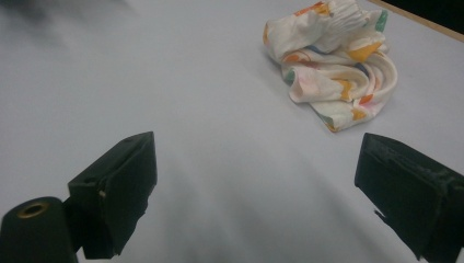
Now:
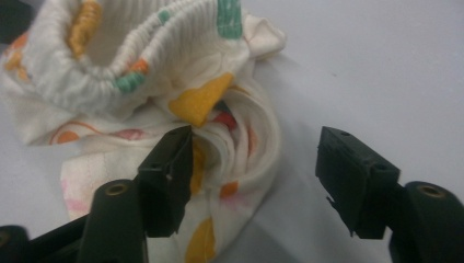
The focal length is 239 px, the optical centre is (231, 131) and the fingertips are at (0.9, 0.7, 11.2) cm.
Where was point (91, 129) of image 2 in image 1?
[306, 56]
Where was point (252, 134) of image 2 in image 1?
[377, 80]
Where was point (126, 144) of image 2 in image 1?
[315, 70]
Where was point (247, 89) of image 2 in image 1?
[382, 54]
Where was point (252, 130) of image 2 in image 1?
[377, 78]
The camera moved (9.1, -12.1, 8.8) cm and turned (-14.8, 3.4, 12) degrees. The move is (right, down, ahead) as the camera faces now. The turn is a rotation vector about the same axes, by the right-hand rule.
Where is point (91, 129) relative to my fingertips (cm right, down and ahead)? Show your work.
Same point in image 1: (306, 56)
Lens distortion: small
With the camera's turn undone = (306, 56) rotated by (14.8, -3.4, -12) degrees = (274, -32)
Parallax in x = 274 − 91 = 183 px
Pixels from centre = 274 − 231 = 43 px
Depth = (focal length × move right − pixels from centre × move ahead) ÷ parallax = (239 × 9.1 − 43 × 8.8) ÷ 183 = (2174.9 − 378.4) ÷ 183 = 1796.5 ÷ 183 = 9.8 cm
Right of the camera = (x − centre x) × depth ÷ focal length = (91 − 231) × 9.8 ÷ 239 = -5.7 cm
Down from the camera = (y − centre y) × depth ÷ focal length = (129 − 131) × 9.8 ÷ 239 = -0.1 cm
From the fingertips = (right, down, depth) − fingertips = (-5.7, -0.1, 9.8) − (0.9, 0.7, 11.2) = (-6.6, -0.8, -1.4) cm
If I closed now, would that point be between the fingertips? no
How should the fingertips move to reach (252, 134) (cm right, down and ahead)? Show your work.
Same point in image 1: (377, 80)
Lens distortion: small
With the camera's turn undone = (377, 80) rotated by (14.8, -3.4, -12) degrees = (352, -18)
Parallax in y = -18 − 134 = -152 px
Pixels from centre = -18 − 131 = -149 px
Depth = (focal length × move down − pixels from centre × move ahead) ÷ parallax = (239 × (-12.1) − (-149) × 8.8) ÷ (-152) = (-2891.9 − (-1311.2)) ÷ (-152) = -1580.7 ÷ (-152) = 10.4 cm
Right of the camera = (x − centre x) × depth ÷ focal length = (252 − 231) × 10.4 ÷ 239 = 0.9 cm
Down from the camera = (y − centre y) × depth ÷ focal length = (134 − 131) × 10.4 ÷ 239 = 0.1 cm
From the fingertips = (right, down, depth) − fingertips = (0.9, 0.1, 10.4) − (0.9, 0.7, 11.2) = (0.0, -0.6, -0.8) cm
If I closed now, would that point be between the fingertips? yes
